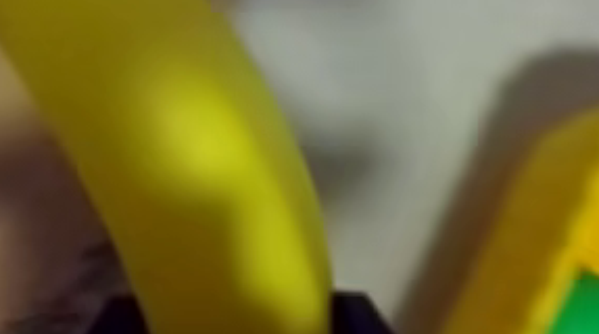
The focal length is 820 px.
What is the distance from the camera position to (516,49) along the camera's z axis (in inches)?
13.36

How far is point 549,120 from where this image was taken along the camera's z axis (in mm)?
345

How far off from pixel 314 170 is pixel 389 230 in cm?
4.1

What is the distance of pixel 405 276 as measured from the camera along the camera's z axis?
0.338m

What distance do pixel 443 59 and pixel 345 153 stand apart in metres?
0.057

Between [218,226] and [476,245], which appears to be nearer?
[218,226]

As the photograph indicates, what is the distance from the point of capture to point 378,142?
333 mm

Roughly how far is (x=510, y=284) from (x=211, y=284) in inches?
7.24

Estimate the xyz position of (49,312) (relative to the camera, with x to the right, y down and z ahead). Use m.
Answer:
(-0.098, 0.058, 0.306)

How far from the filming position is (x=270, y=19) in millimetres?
321

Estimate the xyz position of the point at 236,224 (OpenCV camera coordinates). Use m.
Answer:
(-0.008, 0.007, 0.103)

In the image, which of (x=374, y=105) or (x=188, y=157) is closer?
(x=188, y=157)

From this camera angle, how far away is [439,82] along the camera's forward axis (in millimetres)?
335

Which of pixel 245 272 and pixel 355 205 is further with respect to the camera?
pixel 355 205

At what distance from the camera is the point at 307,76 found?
0.326 metres

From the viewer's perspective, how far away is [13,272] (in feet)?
1.003

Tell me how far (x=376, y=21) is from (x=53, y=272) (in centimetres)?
16.4
